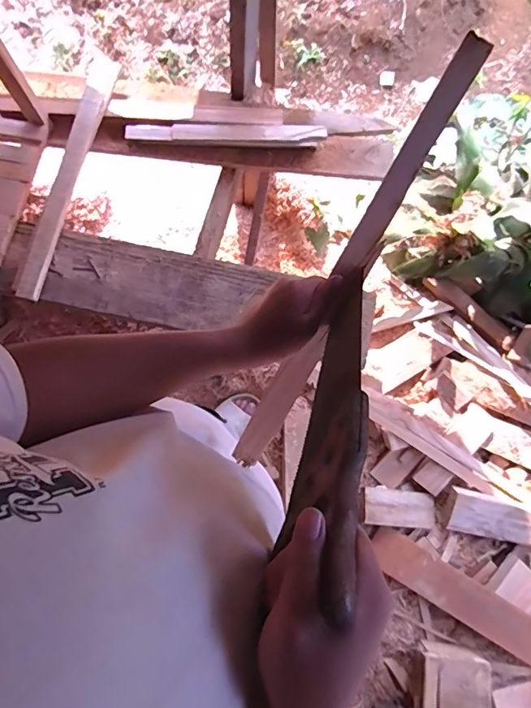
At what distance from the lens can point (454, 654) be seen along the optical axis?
121.3cm

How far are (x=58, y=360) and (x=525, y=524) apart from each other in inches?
54.68

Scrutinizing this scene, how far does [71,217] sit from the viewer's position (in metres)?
1.349

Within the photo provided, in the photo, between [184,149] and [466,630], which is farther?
[466,630]

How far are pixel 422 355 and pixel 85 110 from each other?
1.090 meters

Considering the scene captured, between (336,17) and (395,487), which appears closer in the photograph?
(395,487)

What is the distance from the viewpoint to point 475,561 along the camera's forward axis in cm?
136.0

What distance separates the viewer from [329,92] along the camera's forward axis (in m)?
2.388

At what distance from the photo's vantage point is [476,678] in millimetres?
1180

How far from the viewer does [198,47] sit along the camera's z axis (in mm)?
2299

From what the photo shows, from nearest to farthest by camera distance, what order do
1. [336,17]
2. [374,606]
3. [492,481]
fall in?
[374,606] < [492,481] < [336,17]

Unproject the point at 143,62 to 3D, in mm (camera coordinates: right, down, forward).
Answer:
(-614, -1462, 2297)

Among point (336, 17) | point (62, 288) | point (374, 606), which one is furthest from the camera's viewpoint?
point (336, 17)

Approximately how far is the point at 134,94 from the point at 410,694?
1.642 metres

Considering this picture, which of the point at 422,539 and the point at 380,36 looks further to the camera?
the point at 380,36

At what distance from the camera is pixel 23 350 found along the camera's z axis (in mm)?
411

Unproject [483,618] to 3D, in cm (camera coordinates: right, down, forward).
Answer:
(60.5, 73.4, 127.0)

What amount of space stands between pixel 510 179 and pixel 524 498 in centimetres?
96.5

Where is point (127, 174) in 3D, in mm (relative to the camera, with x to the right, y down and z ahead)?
(-413, -537, 1365)

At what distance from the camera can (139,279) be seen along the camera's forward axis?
0.897 meters

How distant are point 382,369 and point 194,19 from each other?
2.054 meters

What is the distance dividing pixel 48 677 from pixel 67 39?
9.300ft

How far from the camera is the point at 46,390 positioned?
16.40 inches
